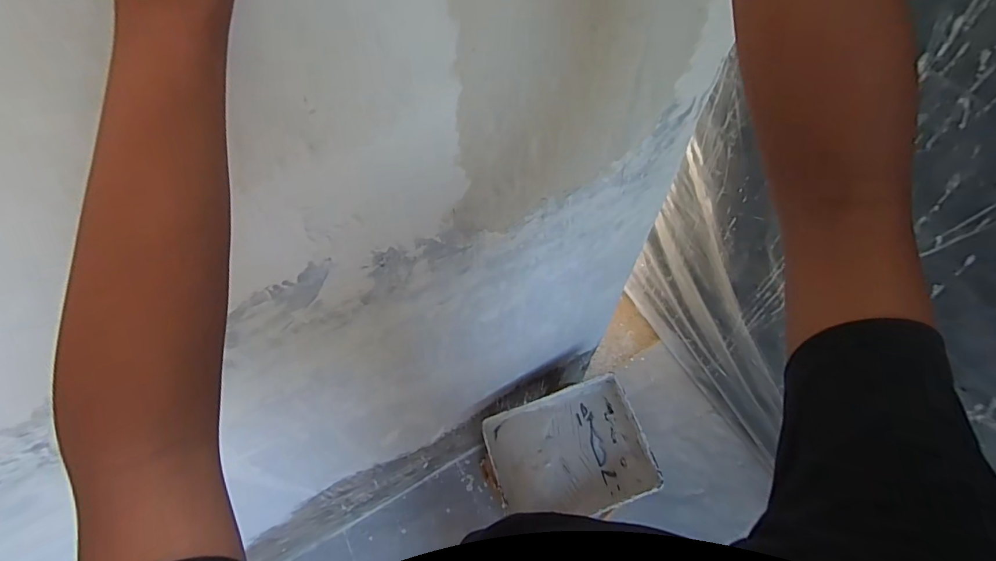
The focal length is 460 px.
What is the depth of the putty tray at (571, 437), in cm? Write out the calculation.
Edges: (496, 484), (641, 427)
Real span ≈ 36.8 cm
Span in pixels = √((641 - 496)² + (484 - 427)²) = 156 px
Distance from the camera = focal length × real span / span in pixels = 460 × 36.8 / 156 = 108.5 cm
